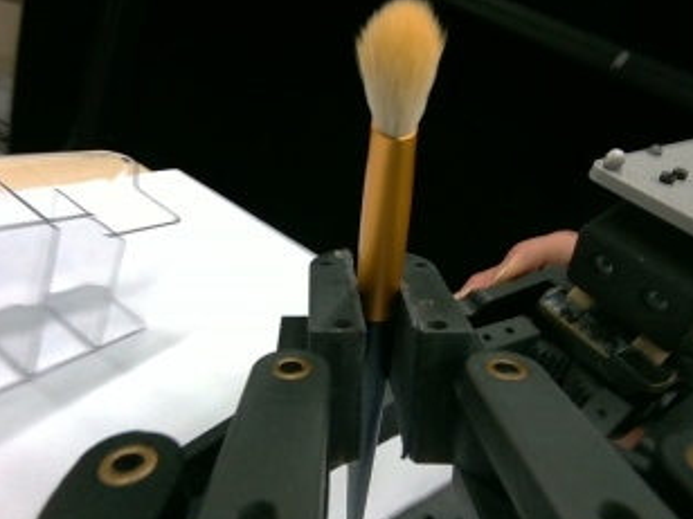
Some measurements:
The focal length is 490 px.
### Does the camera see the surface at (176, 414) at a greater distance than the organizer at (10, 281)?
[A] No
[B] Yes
[B]

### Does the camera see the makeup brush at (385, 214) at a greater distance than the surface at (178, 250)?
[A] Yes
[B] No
[B]

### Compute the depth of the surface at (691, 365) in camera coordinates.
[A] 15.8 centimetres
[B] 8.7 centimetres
[A]

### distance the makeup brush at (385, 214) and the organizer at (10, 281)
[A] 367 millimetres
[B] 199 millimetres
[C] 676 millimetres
[B]

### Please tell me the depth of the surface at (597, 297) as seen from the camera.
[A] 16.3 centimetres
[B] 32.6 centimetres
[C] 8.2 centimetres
[A]

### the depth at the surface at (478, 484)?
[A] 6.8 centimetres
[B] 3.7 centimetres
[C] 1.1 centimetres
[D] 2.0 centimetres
[A]

